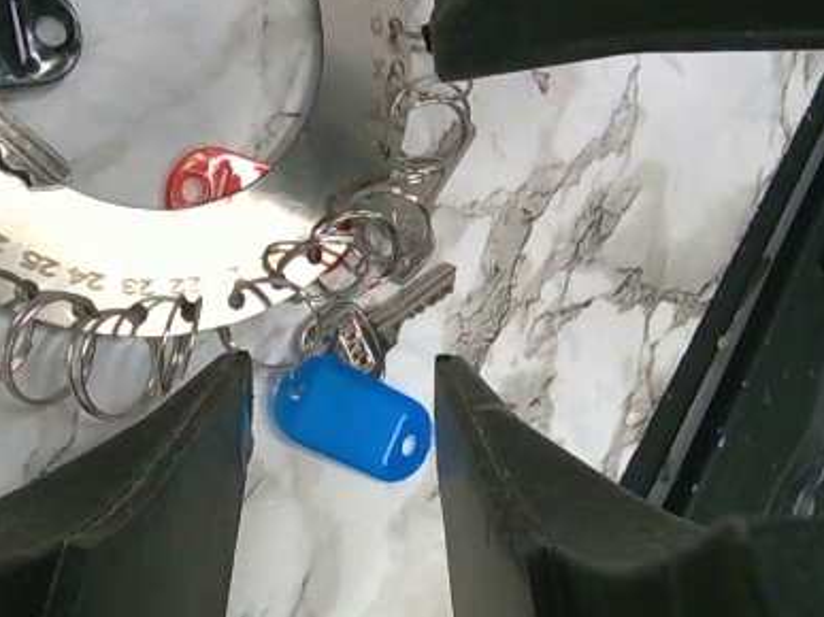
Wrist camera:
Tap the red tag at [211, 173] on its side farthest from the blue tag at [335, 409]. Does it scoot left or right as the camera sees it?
right

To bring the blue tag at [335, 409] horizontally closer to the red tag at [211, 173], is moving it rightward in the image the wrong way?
yes

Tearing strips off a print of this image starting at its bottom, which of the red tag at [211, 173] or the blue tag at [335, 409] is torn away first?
the blue tag

